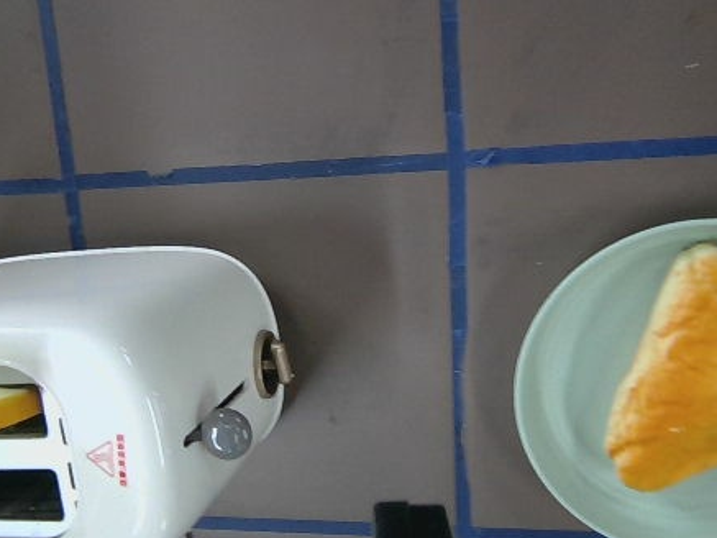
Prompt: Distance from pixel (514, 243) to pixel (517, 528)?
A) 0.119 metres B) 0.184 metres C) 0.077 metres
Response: B

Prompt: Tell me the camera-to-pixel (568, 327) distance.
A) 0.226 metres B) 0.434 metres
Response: B

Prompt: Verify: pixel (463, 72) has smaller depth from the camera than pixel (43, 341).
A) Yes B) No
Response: B

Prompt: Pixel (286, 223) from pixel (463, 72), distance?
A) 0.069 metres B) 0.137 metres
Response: B

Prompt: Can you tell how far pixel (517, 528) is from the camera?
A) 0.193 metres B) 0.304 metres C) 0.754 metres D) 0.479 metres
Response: D

